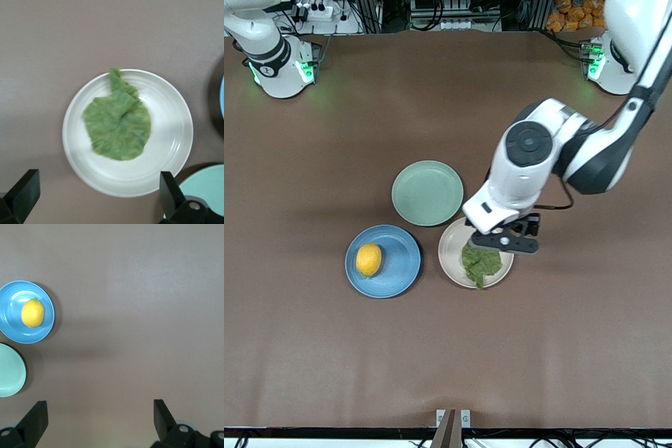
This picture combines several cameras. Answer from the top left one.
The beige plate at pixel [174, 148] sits 193 mm from the gripper's fingertips.
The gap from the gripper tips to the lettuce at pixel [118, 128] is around 158 mm.
